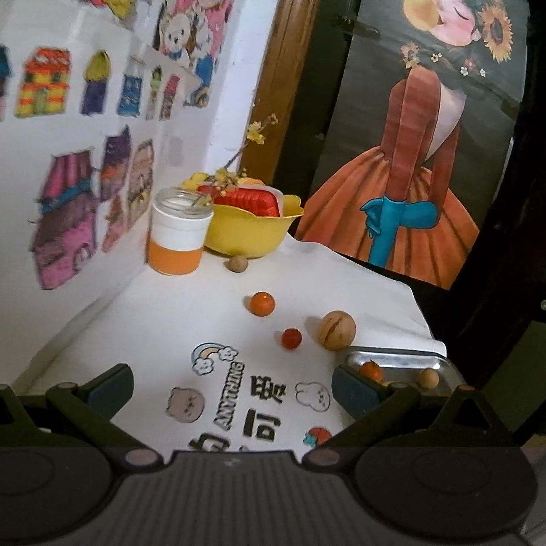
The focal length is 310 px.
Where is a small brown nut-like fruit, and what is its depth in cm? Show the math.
Pixel: (335, 330)
Edges: (329, 350), (344, 312)
Size in the image = √((344 - 329)² + (350 - 312)²) = 41 px
Real size ≈ 5.0 cm
Distance from the camera = focal length · real size / size in the image = 310 · 5.0 / 41 = 37.8 cm
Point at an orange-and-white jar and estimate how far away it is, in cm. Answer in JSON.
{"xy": [179, 222], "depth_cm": 38.5}
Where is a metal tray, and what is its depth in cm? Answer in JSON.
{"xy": [401, 364], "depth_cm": 36.4}
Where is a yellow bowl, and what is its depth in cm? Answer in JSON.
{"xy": [235, 232], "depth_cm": 46.4}
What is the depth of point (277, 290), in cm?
46.8
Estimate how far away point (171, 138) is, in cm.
38.9
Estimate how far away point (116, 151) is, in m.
0.248
